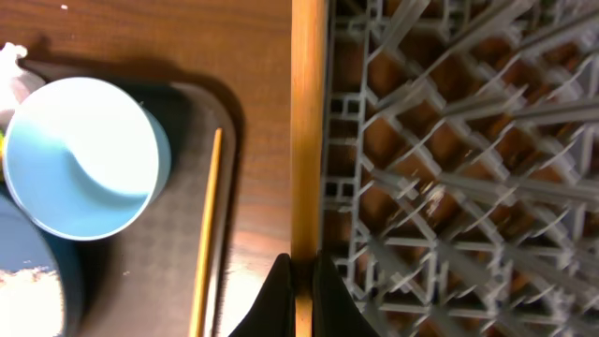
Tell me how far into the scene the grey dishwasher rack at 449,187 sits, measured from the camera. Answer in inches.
approx. 9.1 in

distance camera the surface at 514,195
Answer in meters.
approx. 0.230 m

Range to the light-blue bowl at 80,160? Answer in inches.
approx. 10.4 in

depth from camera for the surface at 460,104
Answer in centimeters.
approx. 23.8 cm

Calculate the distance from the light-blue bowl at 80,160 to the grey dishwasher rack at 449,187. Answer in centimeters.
approx. 30.8 cm

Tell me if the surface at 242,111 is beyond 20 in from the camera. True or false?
false

